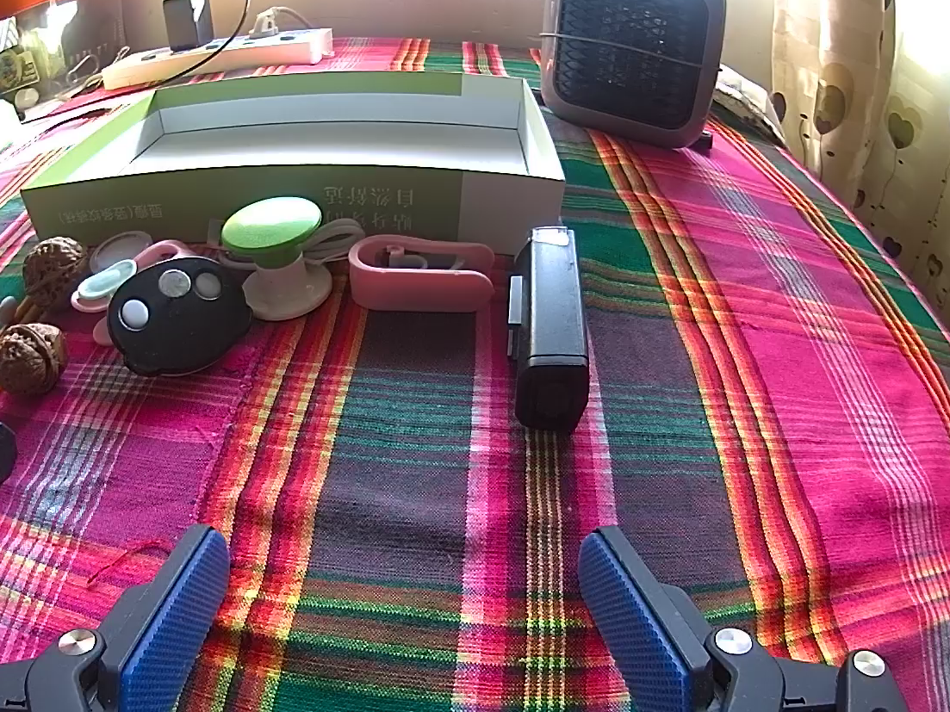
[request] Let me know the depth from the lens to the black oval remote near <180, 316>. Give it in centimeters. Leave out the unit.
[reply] 15.4
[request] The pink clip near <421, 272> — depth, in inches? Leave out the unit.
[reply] 6.5
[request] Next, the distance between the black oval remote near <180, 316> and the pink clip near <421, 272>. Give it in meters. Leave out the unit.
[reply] 0.077
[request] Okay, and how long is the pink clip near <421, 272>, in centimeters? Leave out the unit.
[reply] 4.5
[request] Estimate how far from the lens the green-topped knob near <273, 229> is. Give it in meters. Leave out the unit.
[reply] 0.159
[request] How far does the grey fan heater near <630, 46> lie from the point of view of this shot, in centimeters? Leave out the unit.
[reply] 25.0
